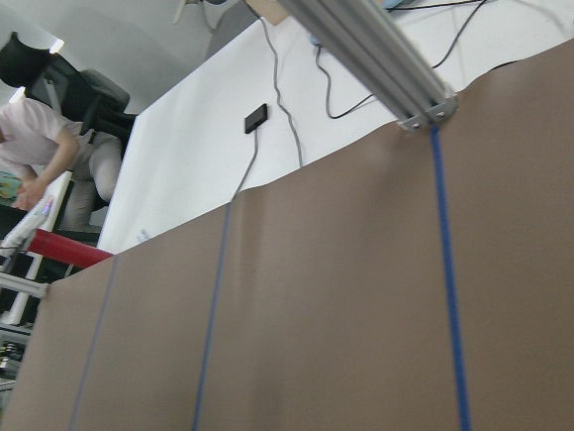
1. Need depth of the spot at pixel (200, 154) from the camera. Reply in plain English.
The distance between the lens and the spot at pixel (200, 154) is 118.7 centimetres.
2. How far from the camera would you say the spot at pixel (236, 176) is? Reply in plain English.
From the lens, the spot at pixel (236, 176) is about 102.6 centimetres away.
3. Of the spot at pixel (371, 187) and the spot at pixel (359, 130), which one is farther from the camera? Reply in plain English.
As for the spot at pixel (359, 130) and the spot at pixel (371, 187), the farther away is the spot at pixel (359, 130).
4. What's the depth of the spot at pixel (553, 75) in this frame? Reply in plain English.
From where the picture was taken, the spot at pixel (553, 75) is about 46.9 centimetres away.
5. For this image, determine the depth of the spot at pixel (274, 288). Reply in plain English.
Along the camera's viewing axis, the spot at pixel (274, 288) is 64.2 centimetres out.
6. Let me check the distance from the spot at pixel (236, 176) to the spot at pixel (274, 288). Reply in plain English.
distance from the spot at pixel (236, 176) to the spot at pixel (274, 288) is roughly 43.9 centimetres
